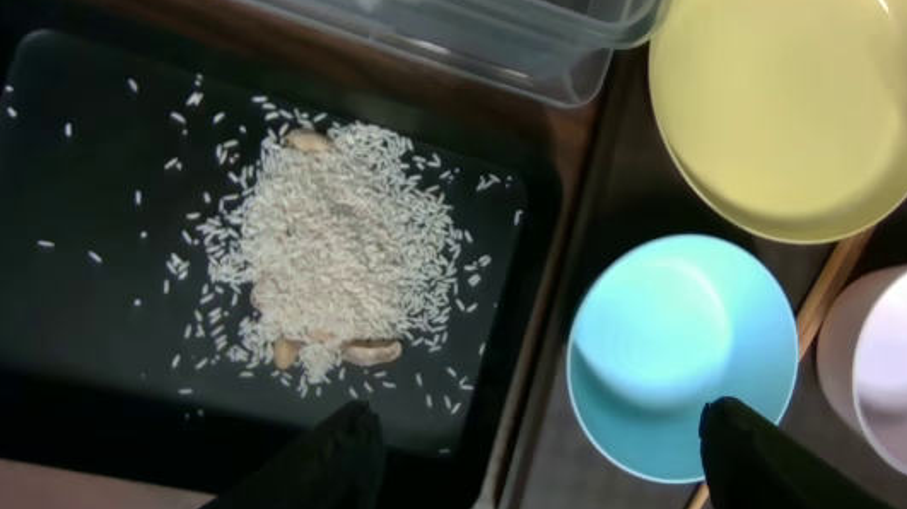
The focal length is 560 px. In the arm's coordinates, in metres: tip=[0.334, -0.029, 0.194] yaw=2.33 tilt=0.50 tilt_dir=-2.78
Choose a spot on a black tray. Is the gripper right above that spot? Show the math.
Black tray: at (60, 395)
Going straight down, the gripper lands at: (456, 298)
Error right in the picture: about -0.185 m
Error up in the picture: about -0.044 m
Picture right, in the arm's axes = (cos(yaw), sin(yaw)) = (cos(2.33), sin(2.33)) = (-0.688, 0.725)
Picture up, in the arm's axes = (-sin(yaw), cos(yaw)) = (-0.725, -0.688)
Move = error right * picture right + error up * picture up = -0.185 * (-0.688, 0.725) + (-0.044) * (-0.725, -0.688) = (0.159, -0.104) m
Goal = tip + move = (0.334, -0.029) + (0.159, -0.104) = (0.493, -0.133) m
Distance to move = sqrt(0.159^2 + (-0.104)^2) = 0.190 m
Lined up (within 0.02 m)? 0.190 >= 0.02, so no
